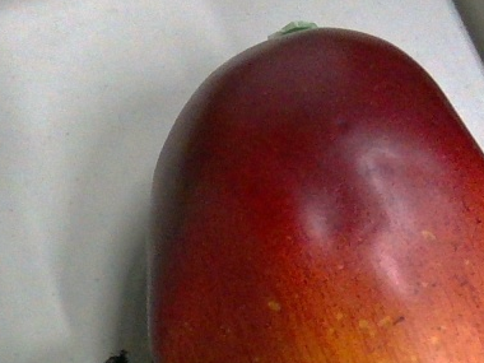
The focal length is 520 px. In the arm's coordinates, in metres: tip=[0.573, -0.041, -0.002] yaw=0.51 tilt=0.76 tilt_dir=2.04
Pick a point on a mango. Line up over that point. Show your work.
Mango: pixel (368, 310)
Going straight down, the gripper lands at: (323, 360)
Gap right in the image: about 0.002 m
Gap up in the image: about 0.007 m
Image right, in the arm's axes = (cos(yaw), sin(yaw)) = (cos(0.51), sin(0.51)) = (0.873, 0.488)
Image up, in the arm's axes = (-sin(yaw), cos(yaw)) = (-0.488, 0.873)
Move = gap right * image right + gap up * image up = 0.002 * (0.873, 0.488) + 0.007 * (-0.488, 0.873) = (-0.002, 0.007) m
New position = tip + move = (0.573, -0.041) + (-0.002, 0.007) = (0.571, -0.034) m
Length of the move = sqrt((-0.002)^2 + 0.007^2) = 0.007 m
Lined up to begin with (within 0.02 m)? 0.007 < 0.02, so yes
